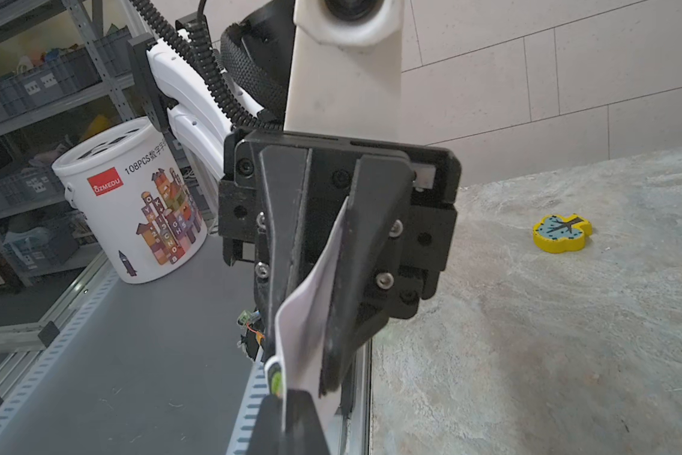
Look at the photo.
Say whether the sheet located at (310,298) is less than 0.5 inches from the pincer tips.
No

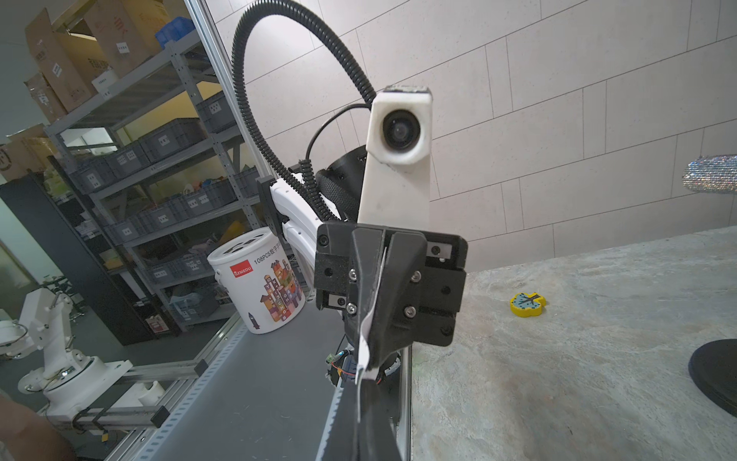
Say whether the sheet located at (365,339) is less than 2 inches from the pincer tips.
Yes

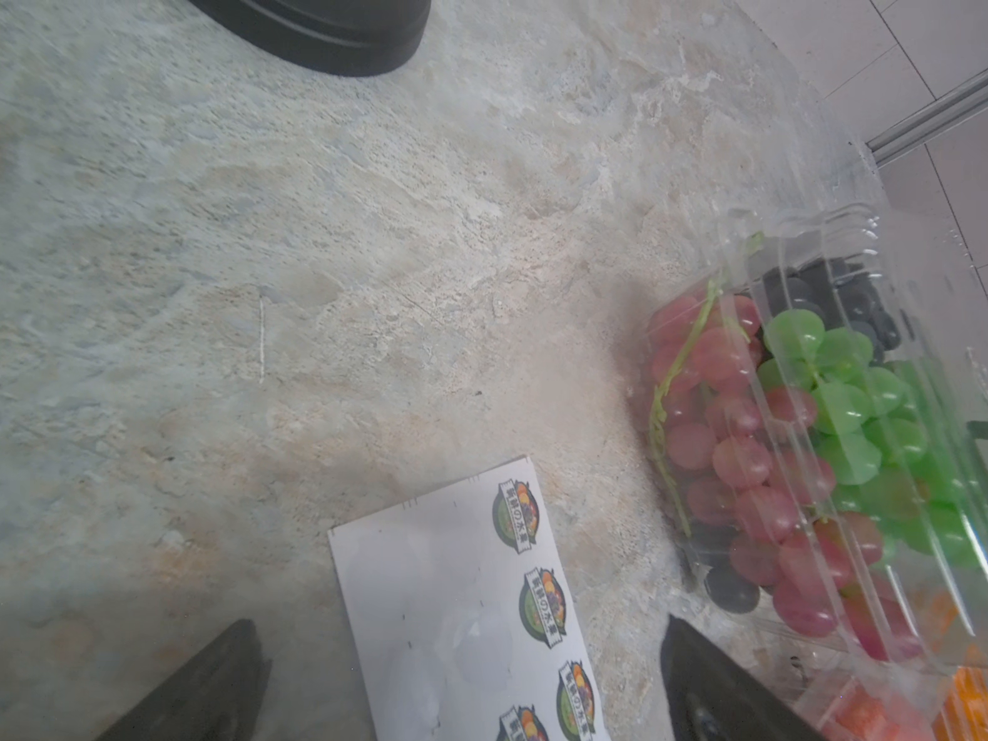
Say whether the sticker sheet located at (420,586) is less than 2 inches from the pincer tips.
Yes

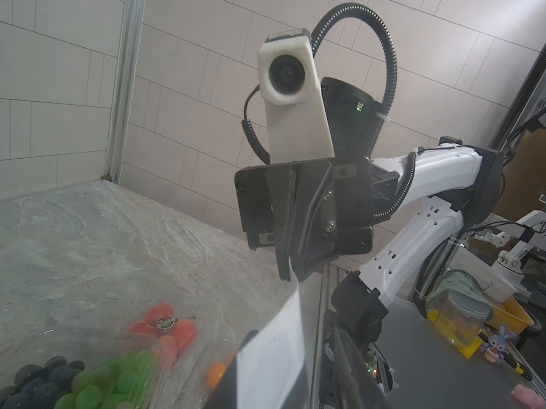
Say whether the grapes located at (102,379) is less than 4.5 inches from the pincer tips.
No

